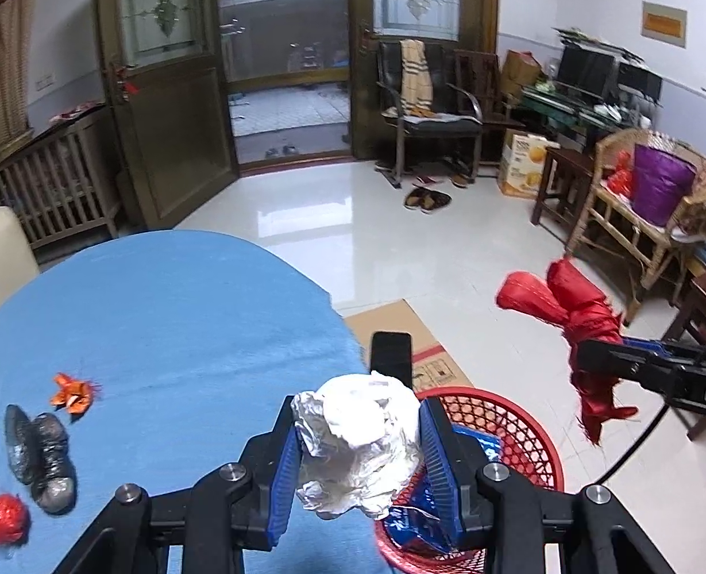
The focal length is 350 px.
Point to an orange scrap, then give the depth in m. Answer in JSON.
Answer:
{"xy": [72, 390], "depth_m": 0.322}

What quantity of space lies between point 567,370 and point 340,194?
164.9 cm

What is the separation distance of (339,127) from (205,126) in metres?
1.18

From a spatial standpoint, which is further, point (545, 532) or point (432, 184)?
point (432, 184)

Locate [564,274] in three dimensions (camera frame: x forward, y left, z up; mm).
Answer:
(198, -136, 11)

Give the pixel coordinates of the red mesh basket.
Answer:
(521,438)

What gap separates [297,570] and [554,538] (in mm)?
251

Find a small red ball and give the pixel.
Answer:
(3, 516)

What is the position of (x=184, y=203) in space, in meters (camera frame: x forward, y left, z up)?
(2.018, 1.068, 0.548)

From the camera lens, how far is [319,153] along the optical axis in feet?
9.02

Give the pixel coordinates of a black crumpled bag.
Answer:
(37, 455)

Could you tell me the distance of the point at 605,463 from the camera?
77.2 cm

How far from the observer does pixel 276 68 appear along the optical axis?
2.22 m

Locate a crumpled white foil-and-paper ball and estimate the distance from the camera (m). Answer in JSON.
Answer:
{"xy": [359, 452], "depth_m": 0.098}

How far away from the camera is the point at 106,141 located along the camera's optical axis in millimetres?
1616

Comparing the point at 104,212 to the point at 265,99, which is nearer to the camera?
the point at 104,212

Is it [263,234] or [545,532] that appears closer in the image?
[545,532]

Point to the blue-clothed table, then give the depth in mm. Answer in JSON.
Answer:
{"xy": [158, 323], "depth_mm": 445}

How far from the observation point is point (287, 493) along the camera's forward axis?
7.8 cm

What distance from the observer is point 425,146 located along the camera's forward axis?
258.1 cm

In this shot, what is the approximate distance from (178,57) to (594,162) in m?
2.27

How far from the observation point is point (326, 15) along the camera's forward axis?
6.699ft

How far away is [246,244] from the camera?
594 mm
